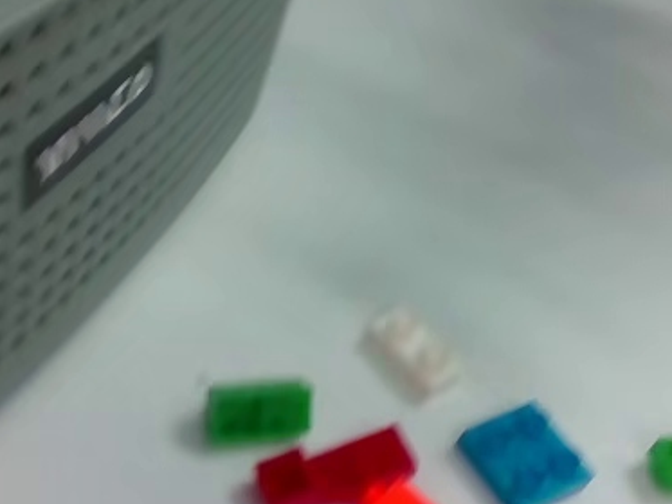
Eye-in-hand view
Question: For this image, determine the depth of the blue block at (521, 456). Use a full sentence.
Answer: The estimated depth of the blue block at (521, 456) from the camera is 352 mm.

Question: Find the depth of point (544, 161). Use a full sentence.
Answer: The distance between the camera and point (544, 161) comes out to 480 mm.

Question: Compared with point (332, 153), is point (499, 427) farther from the camera?
Answer: No.

Question: Which is the more faraway one, point (18, 350) or point (550, 225)? Use a full sentence.
Answer: Of point (18, 350) and point (550, 225), the more remote from the camera is point (550, 225).

